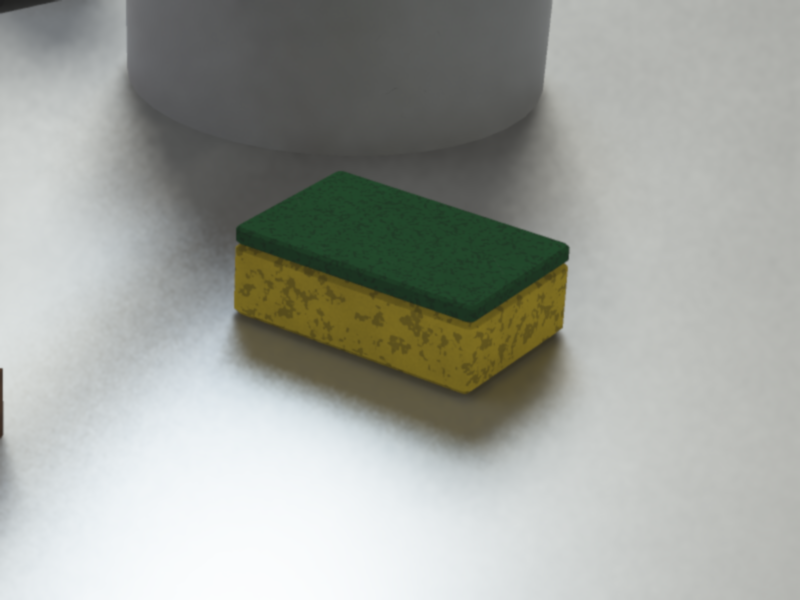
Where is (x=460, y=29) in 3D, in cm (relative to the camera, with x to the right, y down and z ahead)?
(2.2, -10.0, 107.9)

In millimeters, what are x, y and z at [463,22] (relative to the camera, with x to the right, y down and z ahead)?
(23, -102, 1078)

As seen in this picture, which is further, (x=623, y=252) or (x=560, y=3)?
(x=560, y=3)

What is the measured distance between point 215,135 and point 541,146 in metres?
0.12

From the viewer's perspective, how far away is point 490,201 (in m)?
1.06

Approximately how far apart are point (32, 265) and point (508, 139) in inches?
8.23

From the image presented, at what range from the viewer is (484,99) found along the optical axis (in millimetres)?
1102

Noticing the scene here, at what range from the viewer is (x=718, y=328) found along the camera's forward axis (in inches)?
38.48

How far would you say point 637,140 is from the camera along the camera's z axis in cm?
111.6

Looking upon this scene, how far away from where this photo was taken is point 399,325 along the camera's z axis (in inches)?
36.58

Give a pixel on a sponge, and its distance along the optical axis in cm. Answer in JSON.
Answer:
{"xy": [401, 280], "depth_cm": 92.5}

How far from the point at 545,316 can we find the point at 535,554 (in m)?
0.13

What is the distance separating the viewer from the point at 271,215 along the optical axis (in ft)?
3.16

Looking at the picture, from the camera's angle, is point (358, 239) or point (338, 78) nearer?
point (358, 239)

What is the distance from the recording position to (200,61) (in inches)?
42.88

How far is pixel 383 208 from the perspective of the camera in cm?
97.3

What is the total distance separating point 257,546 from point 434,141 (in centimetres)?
29.4

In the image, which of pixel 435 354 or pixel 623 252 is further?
pixel 623 252
